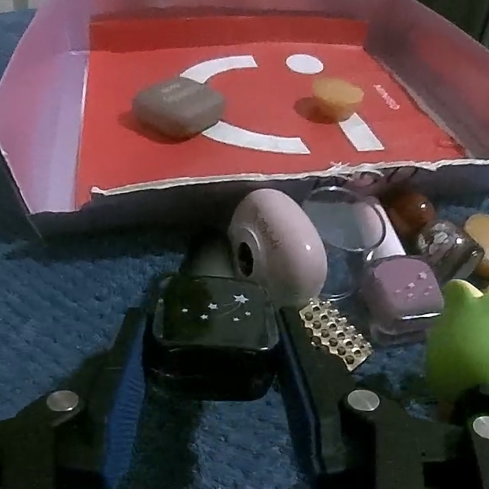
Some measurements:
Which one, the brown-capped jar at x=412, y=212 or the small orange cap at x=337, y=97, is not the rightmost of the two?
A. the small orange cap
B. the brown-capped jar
A.
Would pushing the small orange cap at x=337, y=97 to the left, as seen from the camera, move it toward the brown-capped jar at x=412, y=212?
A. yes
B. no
B.
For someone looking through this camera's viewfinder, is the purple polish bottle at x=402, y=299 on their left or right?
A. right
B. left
A.
